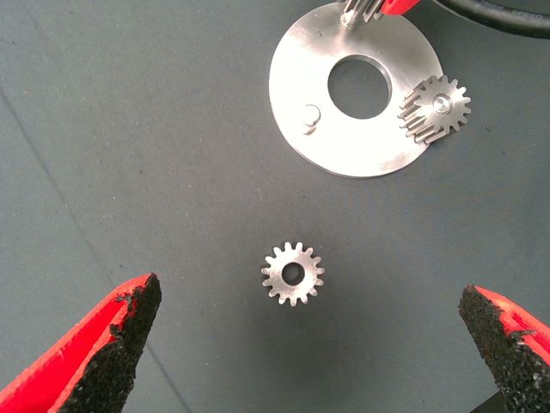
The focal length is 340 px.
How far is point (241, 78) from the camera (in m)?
0.25
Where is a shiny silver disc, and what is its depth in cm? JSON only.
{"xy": [350, 146], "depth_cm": 24.4}
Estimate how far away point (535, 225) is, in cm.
26.4
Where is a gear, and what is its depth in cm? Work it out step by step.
Position in the image: (293, 255)
Edges: (269, 292), (312, 257)
Size in the image = √((312 − 269)² + (292 − 257)²) = 55 px
Actual size ≈ 3.6 cm
Distance = focal length × actual size ÷ size in the image = 340 × 3.6 ÷ 55 = 22.3 cm
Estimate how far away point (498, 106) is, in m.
0.27
